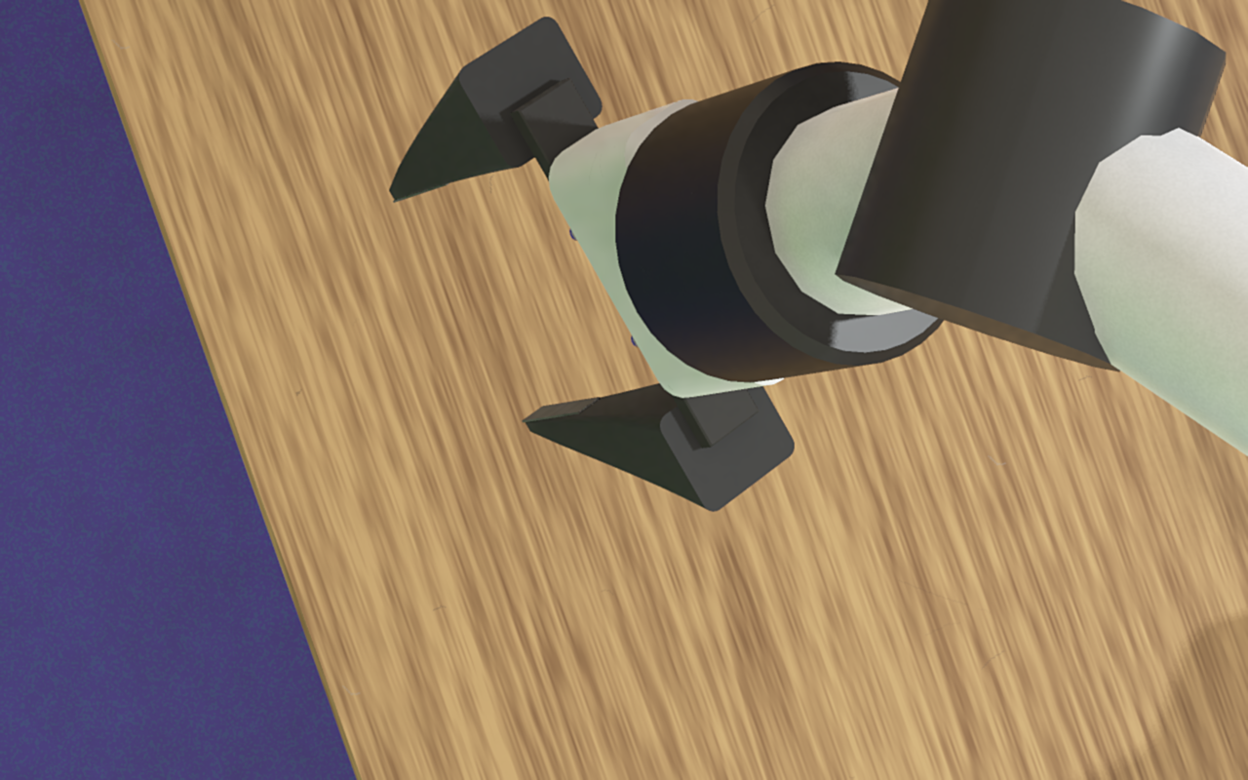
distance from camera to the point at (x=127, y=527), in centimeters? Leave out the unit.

171

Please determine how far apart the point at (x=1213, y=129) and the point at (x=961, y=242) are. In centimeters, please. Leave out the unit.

41

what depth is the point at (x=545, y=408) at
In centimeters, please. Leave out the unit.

89

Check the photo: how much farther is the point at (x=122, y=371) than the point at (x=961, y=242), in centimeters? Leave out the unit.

110

